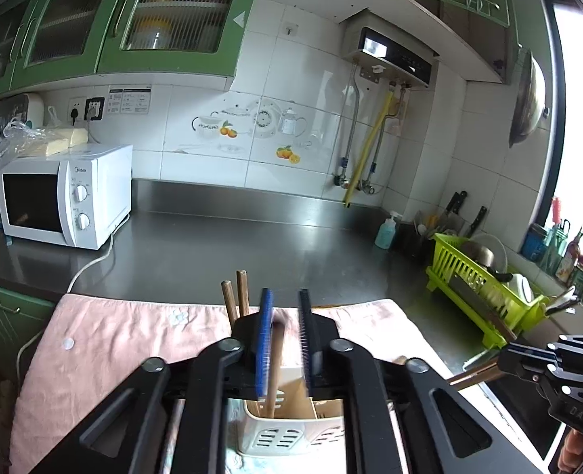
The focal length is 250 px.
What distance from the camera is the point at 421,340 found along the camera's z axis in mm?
488

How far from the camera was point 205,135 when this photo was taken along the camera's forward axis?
2.632 ft

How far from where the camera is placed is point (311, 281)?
2.160 feet

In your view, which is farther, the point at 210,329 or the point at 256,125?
the point at 256,125

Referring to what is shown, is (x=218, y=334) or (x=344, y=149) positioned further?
(x=344, y=149)

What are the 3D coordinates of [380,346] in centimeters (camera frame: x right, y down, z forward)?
(18.3, 22.5, 45.5)

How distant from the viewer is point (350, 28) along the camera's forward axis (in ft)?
2.225

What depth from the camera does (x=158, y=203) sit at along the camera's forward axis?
2.735 feet

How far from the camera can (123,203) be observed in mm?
674

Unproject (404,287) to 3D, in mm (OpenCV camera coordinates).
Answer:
(365, 163, 737)

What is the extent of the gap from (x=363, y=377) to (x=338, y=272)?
2.249 feet

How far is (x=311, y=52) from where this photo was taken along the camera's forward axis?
0.753m

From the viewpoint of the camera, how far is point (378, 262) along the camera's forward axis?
2.874 ft

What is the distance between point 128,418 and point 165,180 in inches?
36.42

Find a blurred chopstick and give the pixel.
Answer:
[273,370]

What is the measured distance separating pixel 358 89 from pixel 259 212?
0.654 metres

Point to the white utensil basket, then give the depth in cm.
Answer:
(279, 433), 18.2 cm

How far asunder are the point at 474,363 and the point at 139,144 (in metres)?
1.243

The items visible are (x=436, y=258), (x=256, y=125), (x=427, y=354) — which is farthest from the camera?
(x=256, y=125)
